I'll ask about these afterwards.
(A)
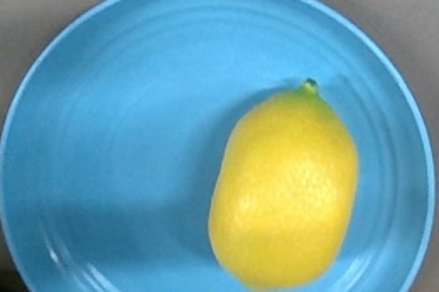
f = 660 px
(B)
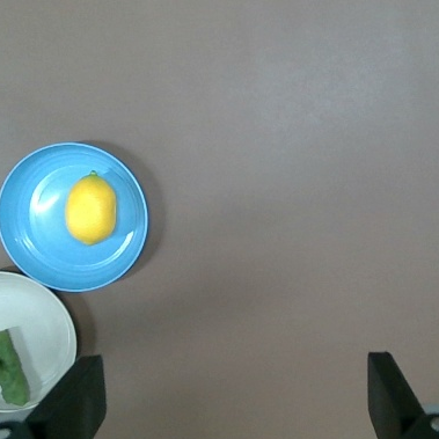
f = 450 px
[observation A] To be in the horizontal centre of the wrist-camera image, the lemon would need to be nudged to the left.
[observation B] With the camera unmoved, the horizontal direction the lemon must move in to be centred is right.
